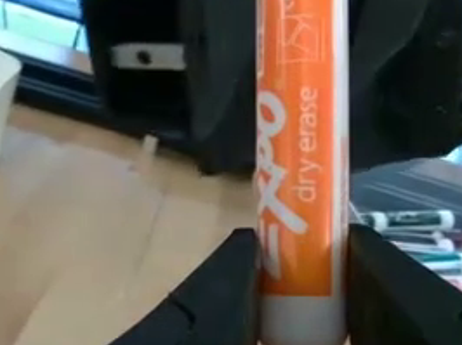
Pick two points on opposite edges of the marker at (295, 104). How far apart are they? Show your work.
Actual size ≈ 1.6 cm
Endpoints: (257, 104), (346, 104)
Apparent size = 346 − 257 = 89 px
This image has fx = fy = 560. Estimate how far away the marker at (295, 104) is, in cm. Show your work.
Distance = focal length × actual size / apparent size = 560 × 1.6 / 89 = 10.1 cm
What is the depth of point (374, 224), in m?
0.45
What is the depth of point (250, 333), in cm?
8.5
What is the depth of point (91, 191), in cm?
44.7
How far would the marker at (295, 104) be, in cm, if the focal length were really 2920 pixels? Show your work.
Distance = focal length × actual size / apparent size = 2920 × 1.6 / 89 = 52.5 cm
